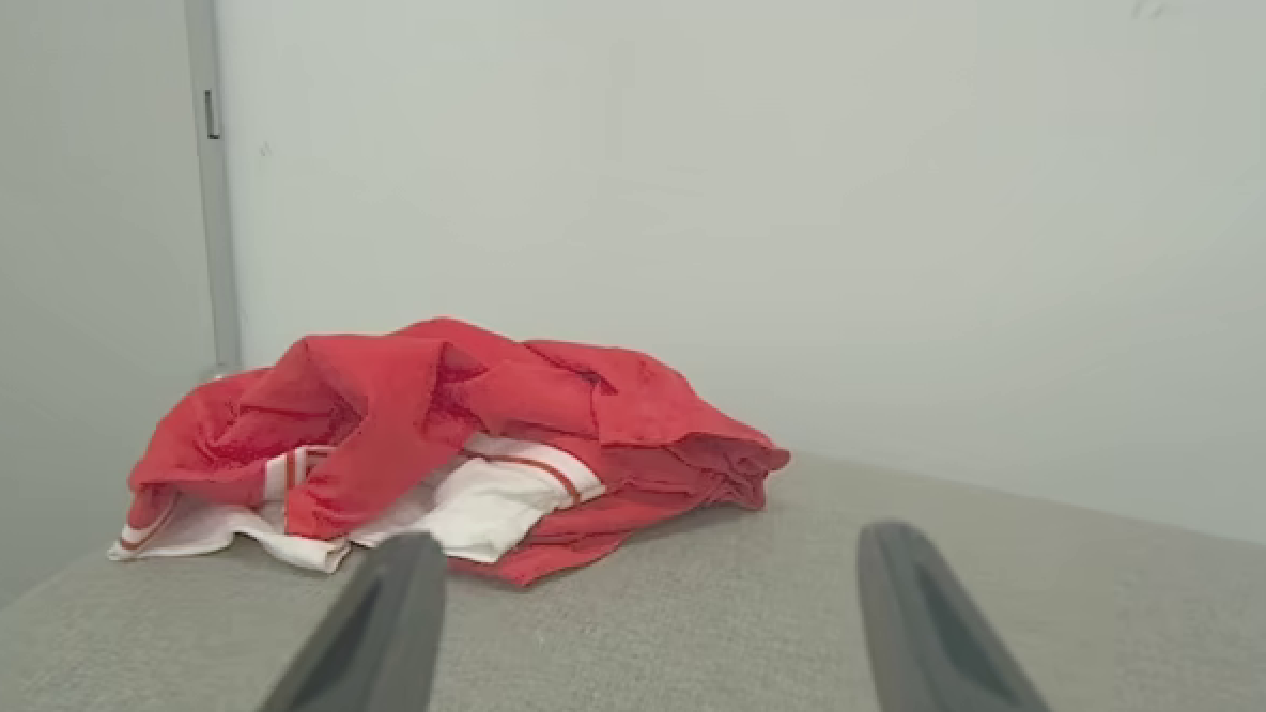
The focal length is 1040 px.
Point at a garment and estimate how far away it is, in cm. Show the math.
Location: (448, 432)
Edge pixels: (156, 429), (775, 474)
Size in pixels = sqrt((775 - 156)^2 + (474 - 429)^2) = 621 px
Real size: about 27.2 cm
Distance from the camera = focal length * real size / size in pixels = 1040 * 27.2 / 621 = 45.6 cm
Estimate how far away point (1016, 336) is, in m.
0.708
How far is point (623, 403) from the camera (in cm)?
43.6
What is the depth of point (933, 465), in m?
0.757
